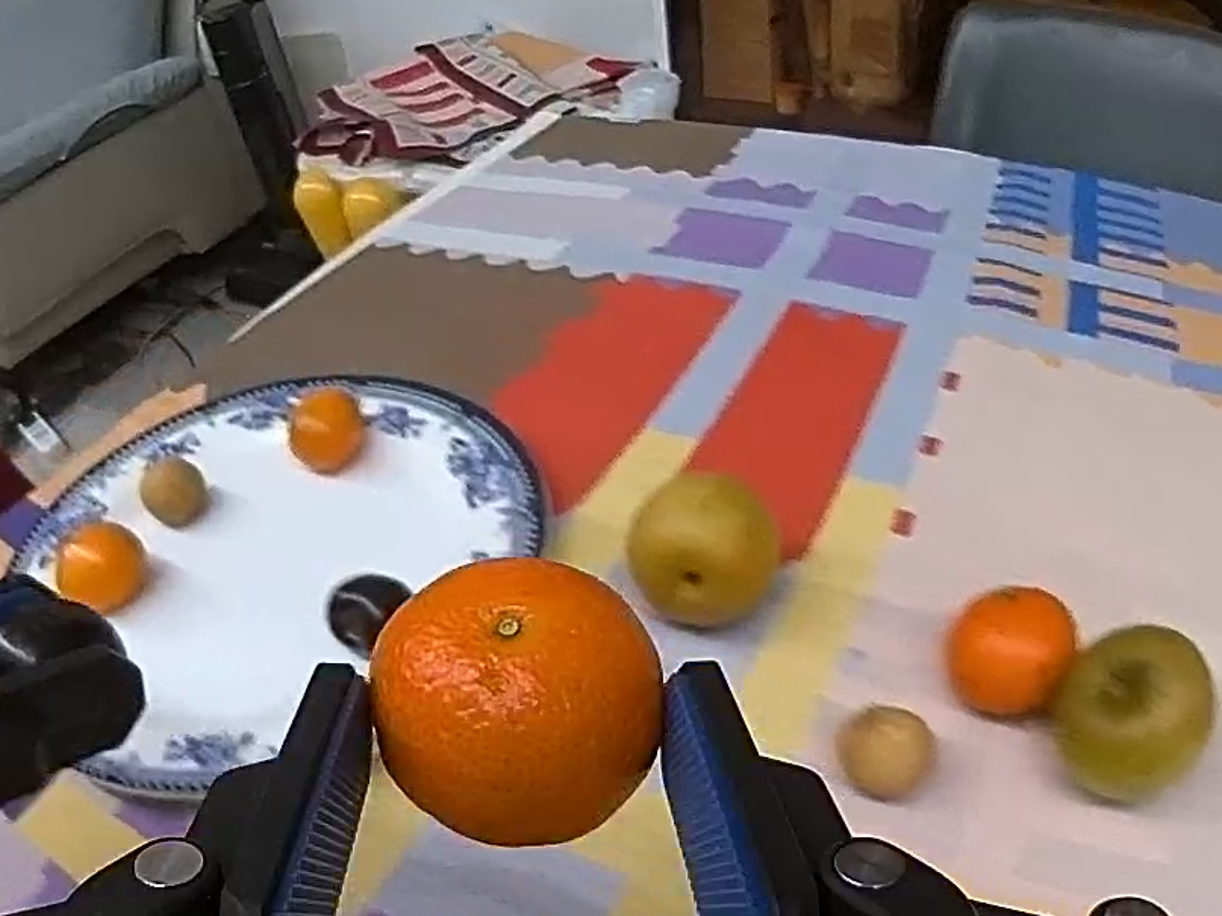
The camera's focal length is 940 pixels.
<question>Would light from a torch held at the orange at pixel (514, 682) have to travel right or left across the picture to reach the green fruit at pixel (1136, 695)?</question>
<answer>right</answer>
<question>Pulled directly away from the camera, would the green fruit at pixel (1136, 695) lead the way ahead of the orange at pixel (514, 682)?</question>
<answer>yes</answer>
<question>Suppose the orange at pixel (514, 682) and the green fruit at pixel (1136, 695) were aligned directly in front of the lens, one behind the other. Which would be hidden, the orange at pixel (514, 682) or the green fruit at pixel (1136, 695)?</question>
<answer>the green fruit</answer>
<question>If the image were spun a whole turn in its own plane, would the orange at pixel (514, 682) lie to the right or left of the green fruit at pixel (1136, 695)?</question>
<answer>left</answer>
